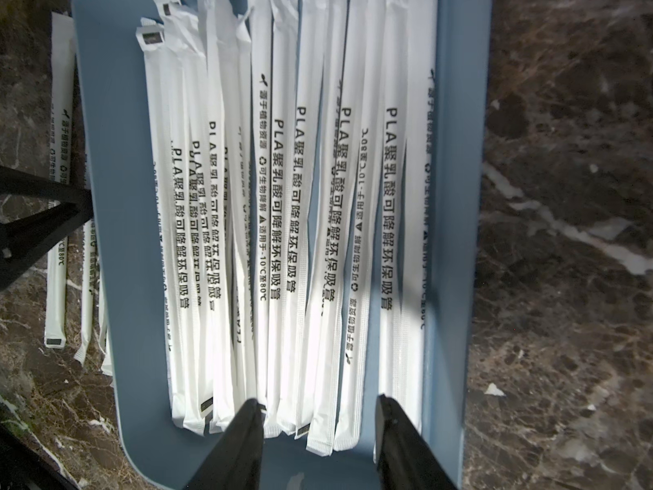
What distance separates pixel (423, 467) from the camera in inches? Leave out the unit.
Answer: 2.5
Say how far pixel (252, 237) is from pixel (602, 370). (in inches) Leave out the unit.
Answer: 7.1
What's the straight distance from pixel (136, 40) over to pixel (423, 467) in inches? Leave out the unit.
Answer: 9.0
